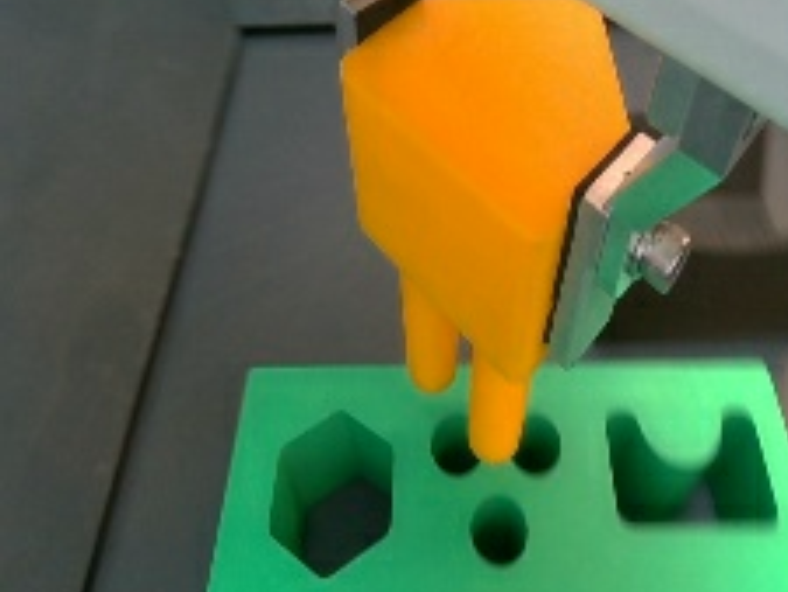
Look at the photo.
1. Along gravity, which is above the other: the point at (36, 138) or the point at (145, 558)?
the point at (36, 138)
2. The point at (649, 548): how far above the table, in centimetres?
5.0 centimeters
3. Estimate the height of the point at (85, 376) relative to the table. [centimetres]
3.2 centimeters
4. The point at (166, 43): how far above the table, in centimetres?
5.3 centimeters
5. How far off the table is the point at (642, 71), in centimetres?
0.0 centimeters
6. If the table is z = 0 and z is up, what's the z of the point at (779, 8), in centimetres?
22.3 centimeters
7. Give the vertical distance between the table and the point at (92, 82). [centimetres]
7.9 centimeters
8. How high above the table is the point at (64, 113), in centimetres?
8.4 centimeters
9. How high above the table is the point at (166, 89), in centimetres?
4.3 centimeters
